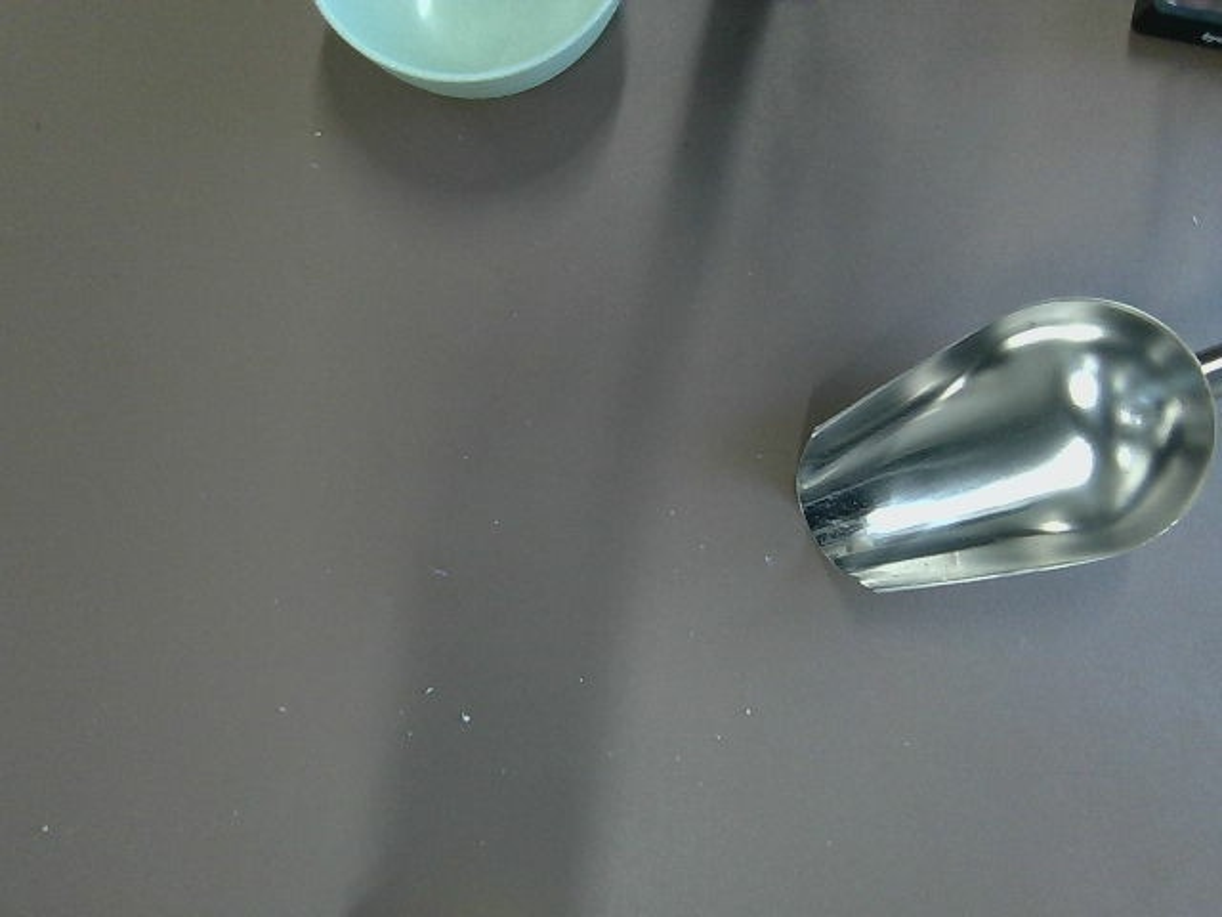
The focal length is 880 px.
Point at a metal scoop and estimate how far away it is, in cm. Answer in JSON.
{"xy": [1012, 449], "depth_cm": 33.7}
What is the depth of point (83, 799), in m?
0.381
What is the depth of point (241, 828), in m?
0.375
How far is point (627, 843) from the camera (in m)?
0.363
